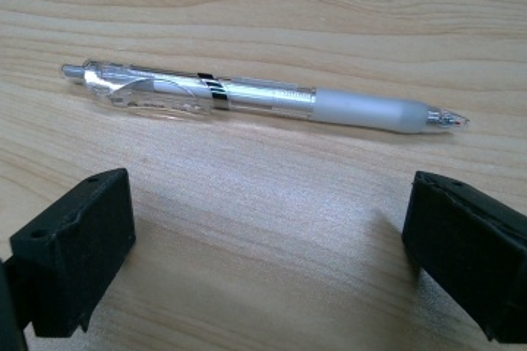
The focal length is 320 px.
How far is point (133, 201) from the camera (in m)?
0.103
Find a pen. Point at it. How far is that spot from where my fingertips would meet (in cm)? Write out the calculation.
Where the fingertips would meet: pixel (266, 193), depth ≈ 11.2 cm
Pen: pixel (136, 87), depth ≈ 11.4 cm
Ahead = object depth − fingertip depth = 11.4 − 11.2 = 0.2 cm
Right of the fingertips ≈ -4.6 cm
Down from the fingertips ≈ -3.8 cm
Total distance = √(ahead² + right² + down²) = √(0.2² + (-4.6)² + (-3.8)²) = 6.0 cm
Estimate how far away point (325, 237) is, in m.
0.098
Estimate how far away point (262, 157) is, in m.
0.111
